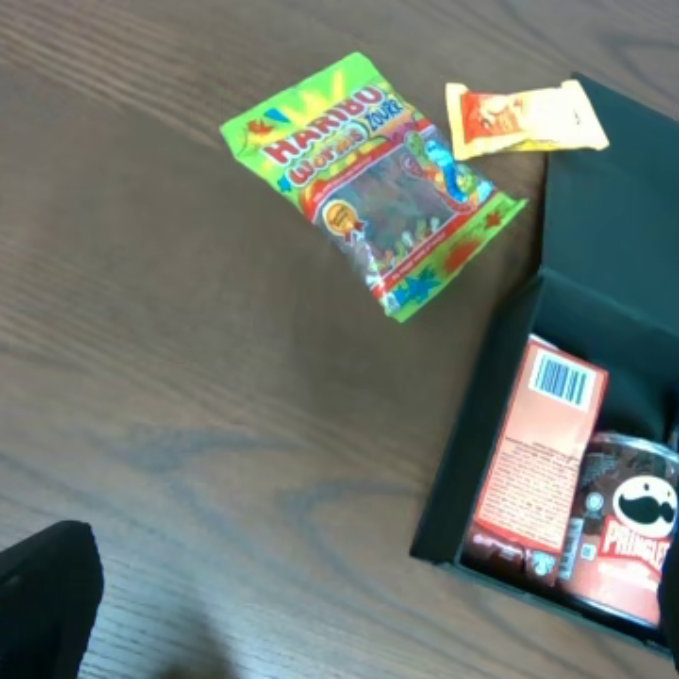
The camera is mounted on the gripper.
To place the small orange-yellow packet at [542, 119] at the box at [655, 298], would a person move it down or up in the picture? Down.
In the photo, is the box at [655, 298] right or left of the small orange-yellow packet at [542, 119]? Right.
